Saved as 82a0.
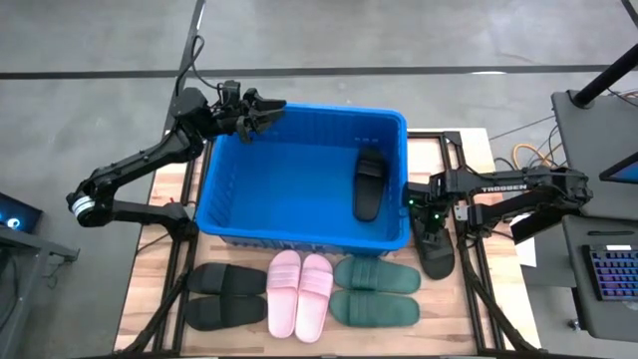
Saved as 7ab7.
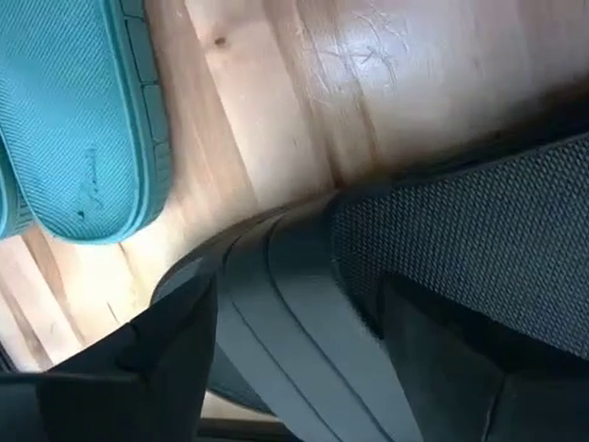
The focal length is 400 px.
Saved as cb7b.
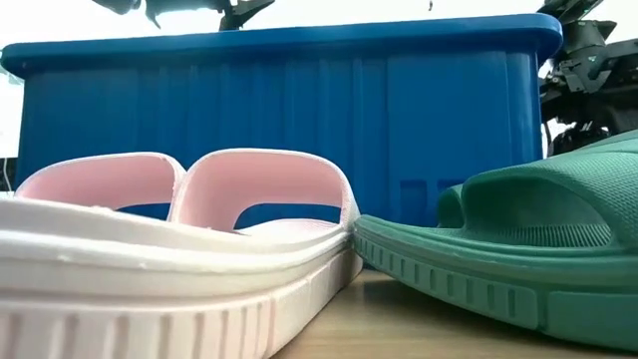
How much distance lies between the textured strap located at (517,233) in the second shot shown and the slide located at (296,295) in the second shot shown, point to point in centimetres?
approx. 6.1 centimetres
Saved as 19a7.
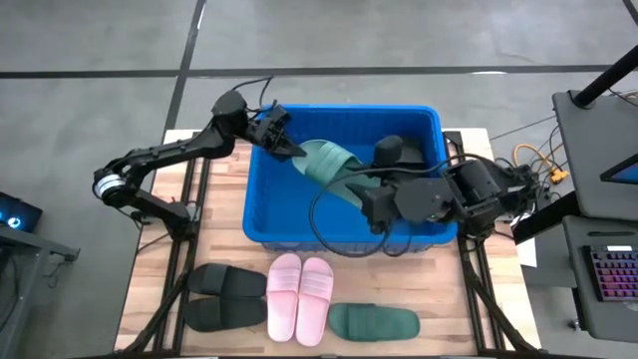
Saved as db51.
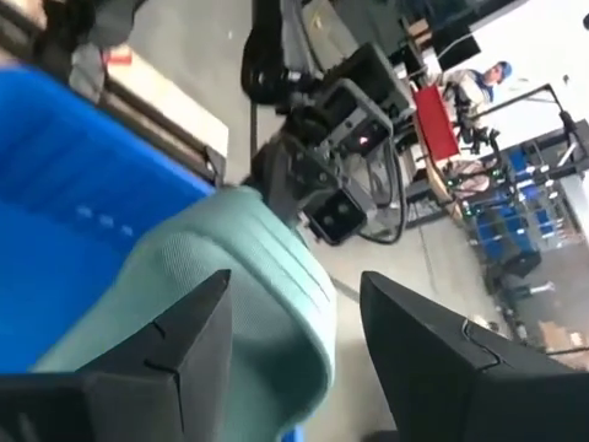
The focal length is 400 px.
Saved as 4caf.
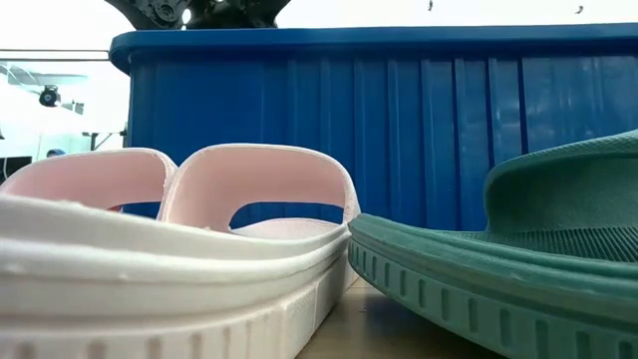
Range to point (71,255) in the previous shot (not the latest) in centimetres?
approx. 51.5 centimetres
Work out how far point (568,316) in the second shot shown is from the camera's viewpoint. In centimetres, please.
approx. 11.3 centimetres
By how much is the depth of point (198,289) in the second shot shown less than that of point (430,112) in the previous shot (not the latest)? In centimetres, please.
341.1 centimetres
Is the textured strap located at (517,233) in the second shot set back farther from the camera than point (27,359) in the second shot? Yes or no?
no
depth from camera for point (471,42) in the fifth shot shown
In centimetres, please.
approx. 391.0 centimetres
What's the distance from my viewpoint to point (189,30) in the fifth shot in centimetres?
approx. 260.8 centimetres
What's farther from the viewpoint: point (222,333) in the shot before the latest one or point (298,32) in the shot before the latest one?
point (298,32) in the shot before the latest one
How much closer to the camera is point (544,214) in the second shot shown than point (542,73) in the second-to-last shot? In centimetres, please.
494.7 centimetres
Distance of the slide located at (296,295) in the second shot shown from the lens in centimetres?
approx. 11.8 centimetres
